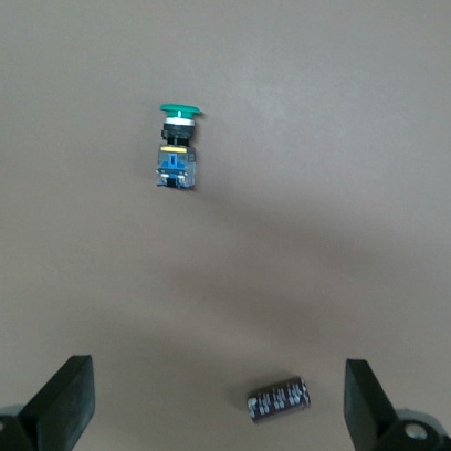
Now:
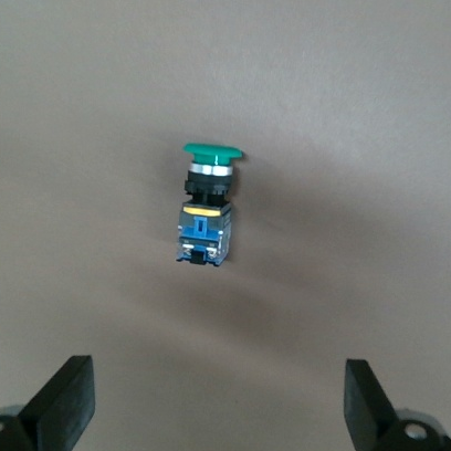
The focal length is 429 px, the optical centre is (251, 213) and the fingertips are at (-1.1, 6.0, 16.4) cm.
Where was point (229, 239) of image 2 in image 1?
[194, 174]
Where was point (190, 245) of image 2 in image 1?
[166, 175]
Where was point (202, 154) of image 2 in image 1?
[173, 110]
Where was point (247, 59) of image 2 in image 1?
[202, 47]
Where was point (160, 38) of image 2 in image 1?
[141, 33]
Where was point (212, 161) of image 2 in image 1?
[179, 114]
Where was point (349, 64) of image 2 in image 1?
[273, 50]
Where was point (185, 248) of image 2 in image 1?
[162, 177]
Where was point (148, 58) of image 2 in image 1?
[132, 47]
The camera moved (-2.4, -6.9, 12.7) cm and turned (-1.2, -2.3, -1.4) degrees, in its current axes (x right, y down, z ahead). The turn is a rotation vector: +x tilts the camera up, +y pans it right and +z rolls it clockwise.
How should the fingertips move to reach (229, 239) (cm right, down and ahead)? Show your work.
In image 1: (194, 174)
Lens distortion: small
With the camera's turn undone = (194, 174) rotated by (1.2, 2.3, 1.4) degrees = (212, 164)
Disparity in y = 164 - 239 = -75 px
Pixels from centre = 164 - 213 = -49 px
Depth = (focal length · move down - pixels from centre · move ahead) / disparity = (429 · (-6.9) - (-49) · 12.7) / (-75) = (-2960.1 - (-622.3)) / (-75) = -2337.8 / (-75) = 31.2 cm
Right of the camera = (x - centre x) · depth / focal length = (229 - 251) · 31.2 / 429 = -1.6 cm
Down from the camera = (y - centre y) · depth / focal length = (239 - 213) · 31.2 / 429 = 1.9 cm
Offset = (right, down, depth) - fingertips = (-1.6, 1.9, 31.2) - (-1.1, 6.0, 16.4) = (-0.5, -4.1, 14.8) cm
Between the fingers? no
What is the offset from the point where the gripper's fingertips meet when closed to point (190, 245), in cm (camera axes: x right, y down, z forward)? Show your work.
In image 1: (166, 175)
Lens distortion: small
With the camera's turn undone = (166, 175) rotated by (1.2, 2.3, 1.4) degrees = (185, 164)
Disparity in y = 164 - 245 = -81 px
Pixels from centre = 164 - 213 = -49 px
Depth = (focal length · move down - pixels from centre · move ahead) / disparity = (429 · (-6.9) - (-49) · 12.7) / (-81) = (-2960.1 - (-622.3)) / (-81) = -2337.8 / (-81) = 28.9 cm
Right of the camera = (x - centre x) · depth / focal length = (190 - 251) · 28.9 / 429 = -4.1 cm
Down from the camera = (y - centre y) · depth / focal length = (245 - 213) · 28.9 / 429 = 2.2 cm
Offset = (right, down, depth) - fingertips = (-4.1, 2.2, 28.9) - (-1.1, 6.0, 16.4) = (-3.0, -3.8, 12.5) cm
Between the fingers? no
